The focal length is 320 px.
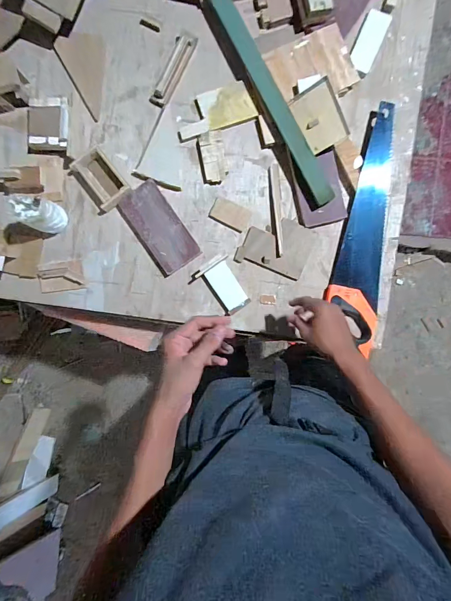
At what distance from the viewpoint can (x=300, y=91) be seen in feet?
2.177

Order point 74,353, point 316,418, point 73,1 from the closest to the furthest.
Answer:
point 316,418
point 73,1
point 74,353

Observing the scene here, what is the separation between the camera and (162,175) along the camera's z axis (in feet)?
2.348

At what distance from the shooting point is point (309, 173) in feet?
2.171

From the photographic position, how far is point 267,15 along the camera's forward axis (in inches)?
27.26

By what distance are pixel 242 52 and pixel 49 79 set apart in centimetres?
41.9

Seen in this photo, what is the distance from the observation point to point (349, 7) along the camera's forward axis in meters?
0.661

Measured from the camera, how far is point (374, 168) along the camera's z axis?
2.226ft

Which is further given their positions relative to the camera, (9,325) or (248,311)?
(9,325)

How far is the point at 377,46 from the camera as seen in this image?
69.1 cm

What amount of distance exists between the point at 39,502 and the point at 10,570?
0.895 feet

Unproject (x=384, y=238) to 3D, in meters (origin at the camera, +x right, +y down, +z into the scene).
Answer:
(0.348, -0.136, 0.705)

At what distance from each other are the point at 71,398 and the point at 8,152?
1.141 m

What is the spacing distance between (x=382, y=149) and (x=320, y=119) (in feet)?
0.496

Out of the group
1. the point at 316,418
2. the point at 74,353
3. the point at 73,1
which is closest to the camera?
the point at 316,418

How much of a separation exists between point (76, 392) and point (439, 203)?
1.745m

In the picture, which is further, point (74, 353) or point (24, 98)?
point (74, 353)

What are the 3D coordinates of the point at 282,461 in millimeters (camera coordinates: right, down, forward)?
(61, 173, 346)

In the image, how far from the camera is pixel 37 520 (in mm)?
1483

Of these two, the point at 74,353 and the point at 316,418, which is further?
the point at 74,353

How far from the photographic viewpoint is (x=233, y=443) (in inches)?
15.10

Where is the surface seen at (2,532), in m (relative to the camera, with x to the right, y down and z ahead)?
(-0.950, 0.987, 1.370)

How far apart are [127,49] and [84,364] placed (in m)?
1.233
